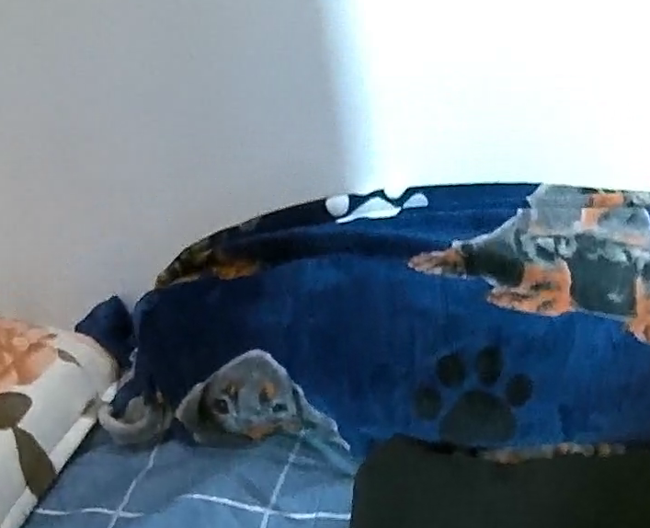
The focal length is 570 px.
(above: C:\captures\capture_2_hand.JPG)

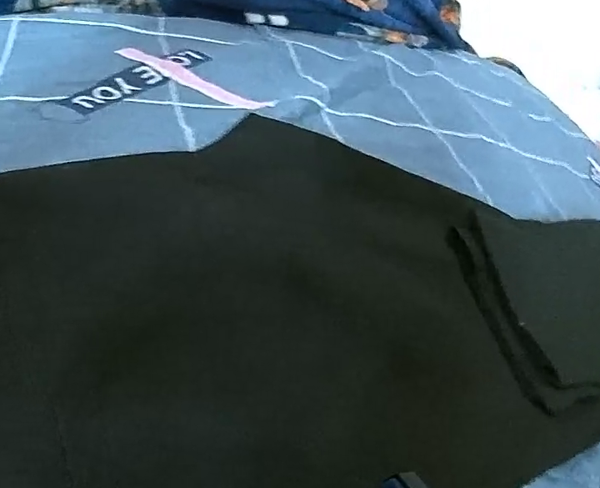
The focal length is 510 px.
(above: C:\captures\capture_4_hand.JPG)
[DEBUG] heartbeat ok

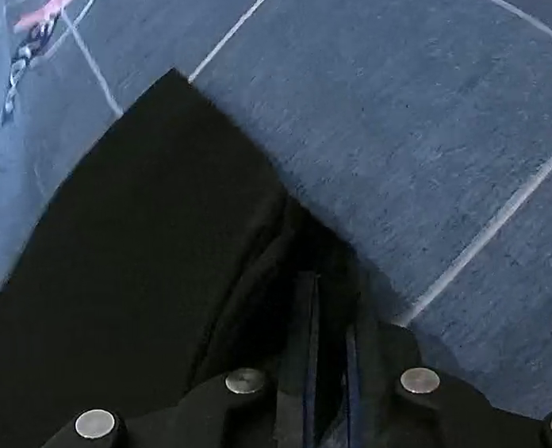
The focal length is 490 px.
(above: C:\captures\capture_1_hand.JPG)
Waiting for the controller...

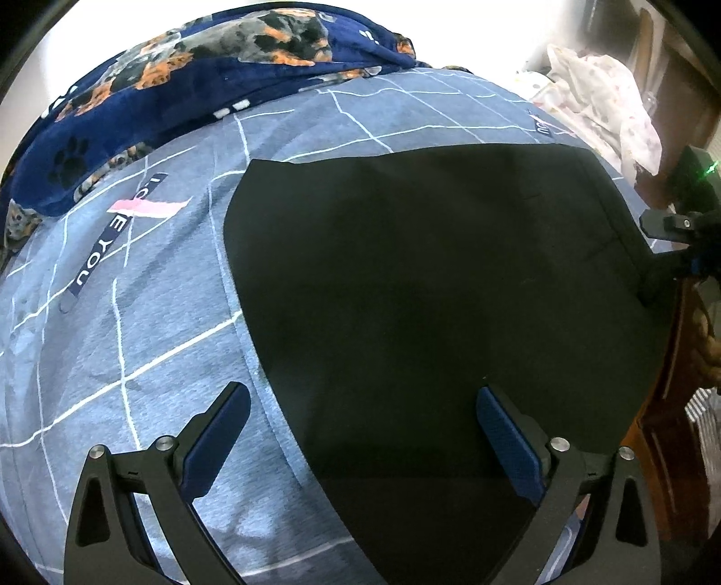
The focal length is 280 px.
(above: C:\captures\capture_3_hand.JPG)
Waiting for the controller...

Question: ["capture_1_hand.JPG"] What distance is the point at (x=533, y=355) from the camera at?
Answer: around 0.102 m

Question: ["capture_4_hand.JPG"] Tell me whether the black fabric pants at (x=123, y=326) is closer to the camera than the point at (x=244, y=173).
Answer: yes

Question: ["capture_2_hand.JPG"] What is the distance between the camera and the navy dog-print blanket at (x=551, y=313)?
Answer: around 0.370 m

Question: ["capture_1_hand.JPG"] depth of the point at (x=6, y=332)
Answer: around 0.186 m

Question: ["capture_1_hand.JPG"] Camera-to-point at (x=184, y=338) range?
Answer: around 0.140 m

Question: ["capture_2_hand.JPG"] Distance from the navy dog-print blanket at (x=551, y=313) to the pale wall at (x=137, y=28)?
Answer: around 0.454 m

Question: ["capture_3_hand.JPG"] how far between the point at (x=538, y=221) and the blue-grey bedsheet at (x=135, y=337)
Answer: around 0.261 m

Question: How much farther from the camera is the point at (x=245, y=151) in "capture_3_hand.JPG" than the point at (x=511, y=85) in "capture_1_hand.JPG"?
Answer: 0.093 m

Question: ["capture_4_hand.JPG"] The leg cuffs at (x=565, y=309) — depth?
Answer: around 0.315 m

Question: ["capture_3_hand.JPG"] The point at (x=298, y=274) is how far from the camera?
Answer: around 0.137 m

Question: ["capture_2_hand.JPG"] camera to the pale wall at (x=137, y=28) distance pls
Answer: around 0.509 m

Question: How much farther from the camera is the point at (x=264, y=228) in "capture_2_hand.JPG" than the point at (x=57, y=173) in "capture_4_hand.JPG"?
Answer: 0.317 m

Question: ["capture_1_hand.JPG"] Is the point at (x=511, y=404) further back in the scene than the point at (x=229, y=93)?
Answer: no

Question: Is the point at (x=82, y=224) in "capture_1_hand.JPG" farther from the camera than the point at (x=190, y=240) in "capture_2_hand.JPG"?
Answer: no

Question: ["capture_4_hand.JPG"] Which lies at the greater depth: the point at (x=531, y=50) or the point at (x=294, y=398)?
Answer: the point at (x=531, y=50)

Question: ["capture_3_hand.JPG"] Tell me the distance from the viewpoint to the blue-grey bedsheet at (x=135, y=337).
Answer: around 0.131 m

